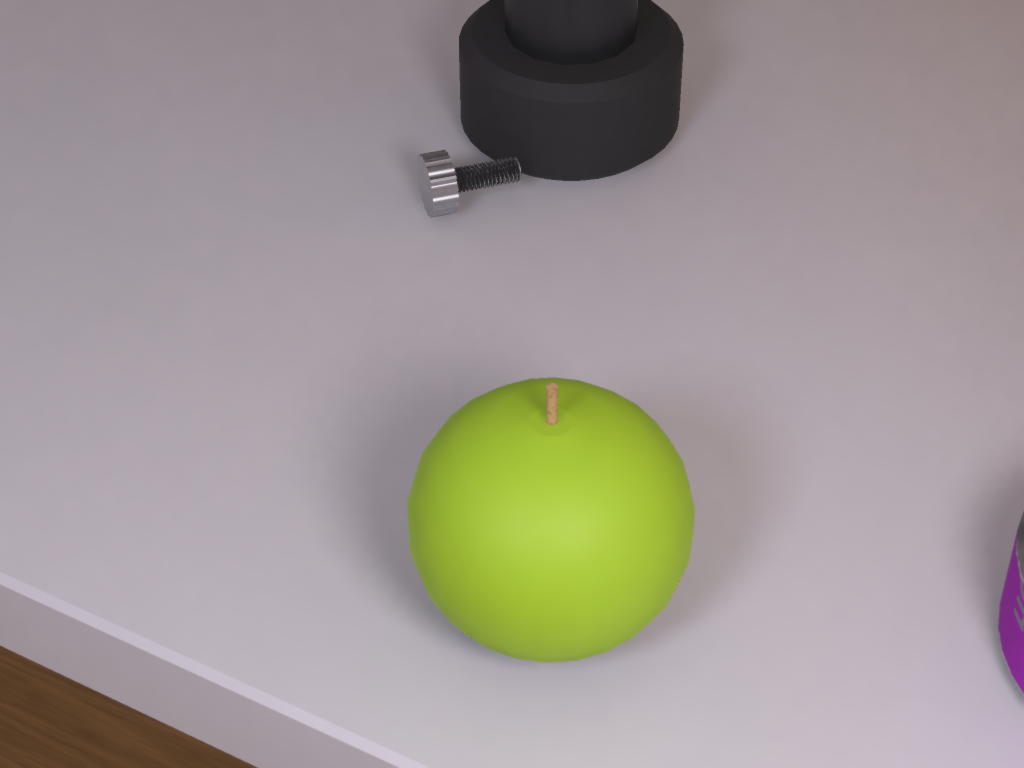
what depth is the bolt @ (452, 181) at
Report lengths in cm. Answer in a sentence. I'd estimate 57.8 cm.
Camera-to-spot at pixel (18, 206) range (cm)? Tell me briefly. Depth: 59.4 cm.
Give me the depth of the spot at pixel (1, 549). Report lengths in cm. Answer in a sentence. I'd say 48.7 cm.
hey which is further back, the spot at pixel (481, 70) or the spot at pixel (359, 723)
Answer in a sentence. It's the spot at pixel (481, 70).
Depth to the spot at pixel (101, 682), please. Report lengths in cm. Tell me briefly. 48.5 cm.
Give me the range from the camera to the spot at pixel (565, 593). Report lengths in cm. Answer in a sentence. I'd estimate 42.3 cm.
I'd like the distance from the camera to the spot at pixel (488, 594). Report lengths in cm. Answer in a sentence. That's 42.6 cm.
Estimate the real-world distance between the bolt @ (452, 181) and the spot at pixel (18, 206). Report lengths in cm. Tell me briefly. roughly 13.3 cm
